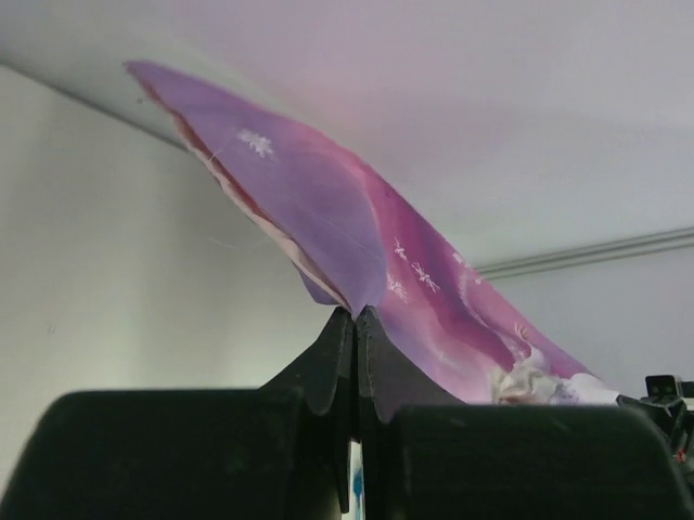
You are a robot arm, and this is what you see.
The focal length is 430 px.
Give me the depth of pixel (552, 140).

about 0.53 metres

Pixel (52, 348) nearer to the lens than pixel (374, 137)?

yes

Tell me the distance from the viewpoint to pixel (326, 64).

about 0.41 metres

Is the distance from the camera to pixel (617, 291) greater than the distance to pixel (24, 73)?

yes

